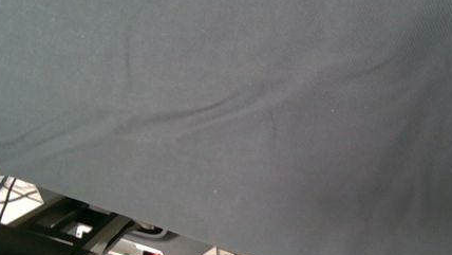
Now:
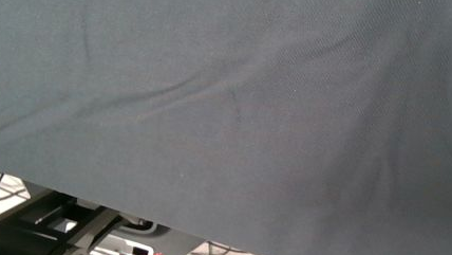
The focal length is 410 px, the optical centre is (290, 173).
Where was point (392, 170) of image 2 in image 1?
[425, 189]
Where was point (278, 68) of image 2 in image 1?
[316, 89]
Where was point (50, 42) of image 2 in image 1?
[92, 61]
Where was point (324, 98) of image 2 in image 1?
[361, 119]
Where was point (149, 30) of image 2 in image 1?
[191, 50]
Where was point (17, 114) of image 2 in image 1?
[56, 130]
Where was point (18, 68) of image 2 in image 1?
[59, 85]
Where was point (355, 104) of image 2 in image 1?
[391, 124]
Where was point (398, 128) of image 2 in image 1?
[433, 149]
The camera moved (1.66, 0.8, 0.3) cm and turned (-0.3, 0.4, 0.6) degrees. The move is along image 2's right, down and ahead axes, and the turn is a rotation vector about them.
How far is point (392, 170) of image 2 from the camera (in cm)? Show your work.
Same point in image 1: (425, 189)
Lens distortion: small
With the camera's turn undone = (425, 189) rotated by (0.3, -0.4, -0.6) degrees = (422, 185)
Disparity in x = 422 − 392 = 30 px
Pixels from centre = 422 − 290 = 132 px
Depth = (focal length × move right − pixels from centre × move ahead) ÷ disparity = (410 × 1.66 − 132 × 0.3) ÷ 30 = (680.6 − 39.6) ÷ 30 = 641 ÷ 30 = 21.4 cm
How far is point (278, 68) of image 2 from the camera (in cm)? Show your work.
Same point in image 1: (316, 89)
Lens distortion: small
With the camera's turn undone = (316, 89) rotated by (0.3, -0.4, -0.6) degrees = (312, 87)
Disparity in x = 312 − 278 = 34 px
Pixels from centre = 312 − 290 = 22 px
Depth = (focal length × move right − pixels from centre × move ahead) ÷ disparity = (410 × 1.66 − 22 × 0.3) ÷ 34 = (680.6 − 6.6) ÷ 34 = 674 ÷ 34 = 19.8 cm
